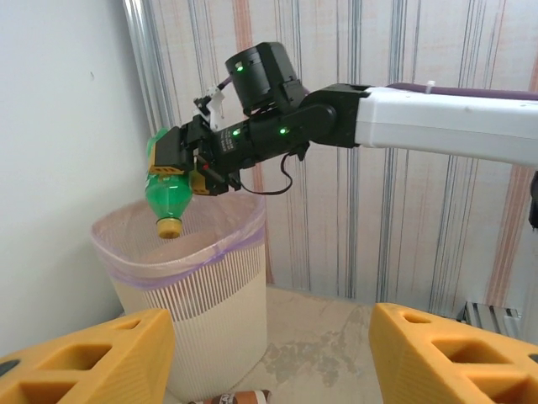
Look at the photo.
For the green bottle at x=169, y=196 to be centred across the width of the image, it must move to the right.
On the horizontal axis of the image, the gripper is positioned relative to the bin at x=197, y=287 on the right.
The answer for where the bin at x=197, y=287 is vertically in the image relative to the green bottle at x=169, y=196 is down.
